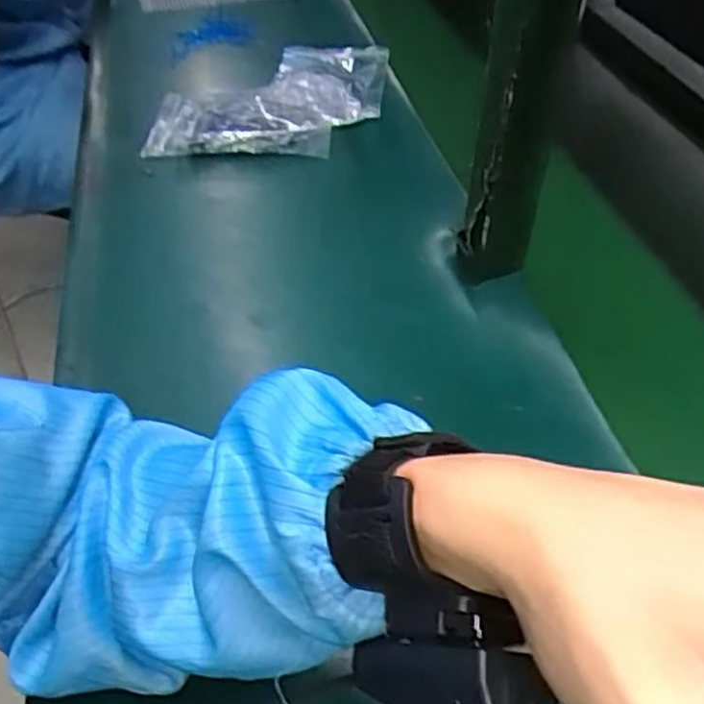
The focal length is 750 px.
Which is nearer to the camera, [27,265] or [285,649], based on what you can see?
[285,649]

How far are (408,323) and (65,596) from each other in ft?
1.181

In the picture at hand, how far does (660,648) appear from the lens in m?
0.159

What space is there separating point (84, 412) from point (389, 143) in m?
0.523

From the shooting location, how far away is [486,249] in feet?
1.874

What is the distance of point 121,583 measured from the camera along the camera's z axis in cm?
28.0

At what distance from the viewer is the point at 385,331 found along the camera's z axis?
61.6 cm

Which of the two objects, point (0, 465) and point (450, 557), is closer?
point (450, 557)

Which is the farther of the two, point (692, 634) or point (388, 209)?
point (388, 209)

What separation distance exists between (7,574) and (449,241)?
0.453 metres

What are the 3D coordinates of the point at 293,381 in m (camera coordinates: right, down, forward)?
(-0.022, 0.011, 0.278)

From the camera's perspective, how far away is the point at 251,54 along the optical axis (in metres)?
0.996

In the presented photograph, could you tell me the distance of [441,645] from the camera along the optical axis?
8.89 inches

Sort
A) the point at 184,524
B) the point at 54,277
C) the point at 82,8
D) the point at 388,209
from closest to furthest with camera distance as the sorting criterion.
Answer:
1. the point at 184,524
2. the point at 388,209
3. the point at 82,8
4. the point at 54,277

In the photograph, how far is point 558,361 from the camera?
56.7 cm

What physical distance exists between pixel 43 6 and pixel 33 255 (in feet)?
1.835

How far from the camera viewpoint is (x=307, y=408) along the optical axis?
272 mm

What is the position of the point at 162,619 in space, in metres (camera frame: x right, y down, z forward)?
(-0.071, 0.101, 0.280)

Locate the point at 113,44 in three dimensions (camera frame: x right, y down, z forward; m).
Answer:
(-0.365, -0.471, 1.146)

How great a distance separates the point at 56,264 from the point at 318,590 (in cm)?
154.1

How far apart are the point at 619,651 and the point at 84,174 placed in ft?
2.267

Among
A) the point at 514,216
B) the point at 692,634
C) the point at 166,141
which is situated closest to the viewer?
the point at 692,634

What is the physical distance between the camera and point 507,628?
237 millimetres
